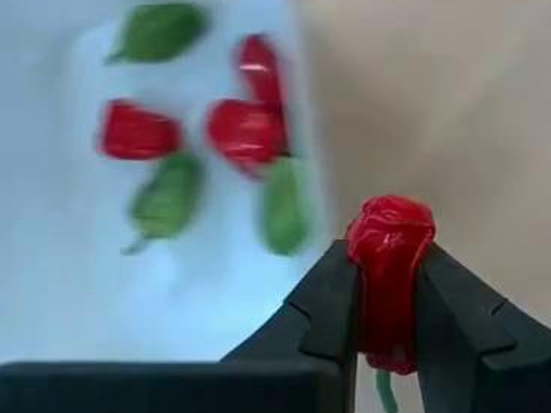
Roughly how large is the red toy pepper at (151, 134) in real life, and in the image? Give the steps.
Physical size ~ 3.1 cm
Endpoints: (104, 126), (180, 139)
Size in the image = sqrt((180 - 104)**2 + (139 - 126)**2) = 77 px
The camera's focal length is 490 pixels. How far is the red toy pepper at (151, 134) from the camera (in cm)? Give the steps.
Depth = focal length * physical size / size in the image = 490 * 3.1 / 77 = 19.7 cm
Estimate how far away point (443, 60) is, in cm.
20.7
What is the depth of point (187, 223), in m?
0.218
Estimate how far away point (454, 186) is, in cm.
20.2
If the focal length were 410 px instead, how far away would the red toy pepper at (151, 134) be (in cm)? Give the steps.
Depth = focal length * physical size / size in the image = 410 * 3.1 / 77 = 16.5 cm
